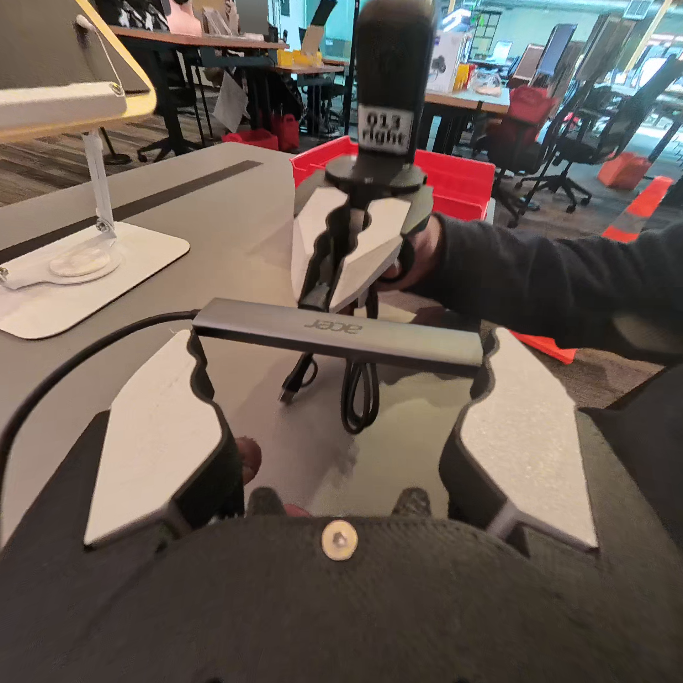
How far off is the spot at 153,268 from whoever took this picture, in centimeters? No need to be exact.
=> That's 38 centimeters.
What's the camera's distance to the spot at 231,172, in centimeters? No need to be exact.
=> It's roughly 66 centimeters from the lens.
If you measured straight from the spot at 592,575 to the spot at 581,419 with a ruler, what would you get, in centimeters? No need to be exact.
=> They're about 4 centimeters apart.
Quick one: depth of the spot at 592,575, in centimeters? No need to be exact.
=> The camera is 5 centimeters from the spot at 592,575.
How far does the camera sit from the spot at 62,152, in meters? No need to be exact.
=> Roughly 2.63 meters from the viewpoint.
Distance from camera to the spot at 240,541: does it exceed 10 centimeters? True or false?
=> False.
